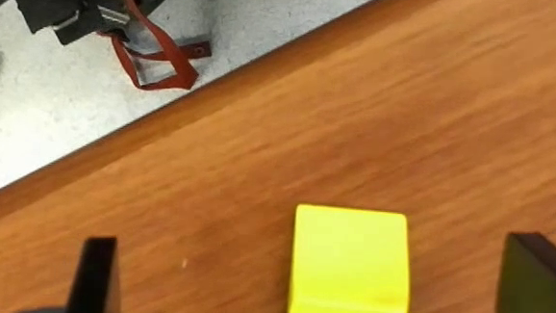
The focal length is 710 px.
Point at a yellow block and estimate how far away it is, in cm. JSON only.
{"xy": [348, 275], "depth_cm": 18.1}
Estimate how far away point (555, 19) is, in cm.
17.8
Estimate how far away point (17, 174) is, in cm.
98.9
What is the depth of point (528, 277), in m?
0.15
